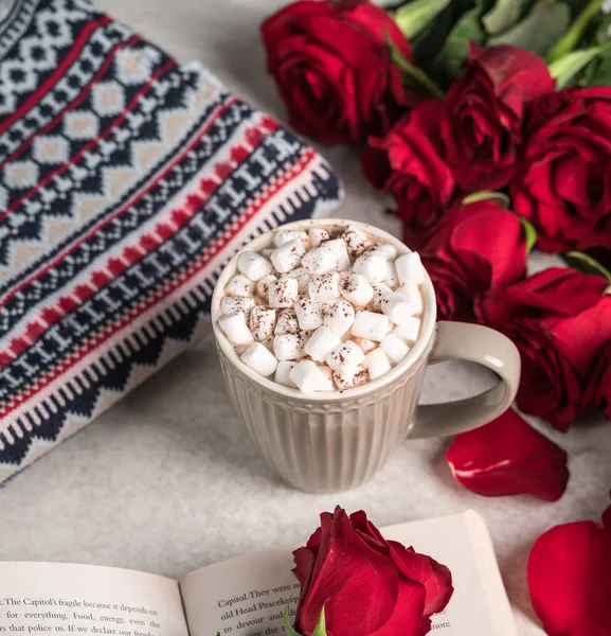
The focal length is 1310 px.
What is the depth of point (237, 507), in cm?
57.4
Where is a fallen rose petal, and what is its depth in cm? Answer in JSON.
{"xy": [508, 460], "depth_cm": 56.7}
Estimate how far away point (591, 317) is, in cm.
53.8
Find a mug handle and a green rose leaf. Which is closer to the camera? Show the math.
Mug handle: at (477, 405), depth ~ 54.8 cm
Green rose leaf: at (413, 72), depth ~ 62.3 cm
Depths: 54.8 < 62.3
Answer: mug handle
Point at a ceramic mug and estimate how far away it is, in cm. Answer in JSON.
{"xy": [364, 409], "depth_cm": 49.6}
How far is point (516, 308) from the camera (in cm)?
55.9
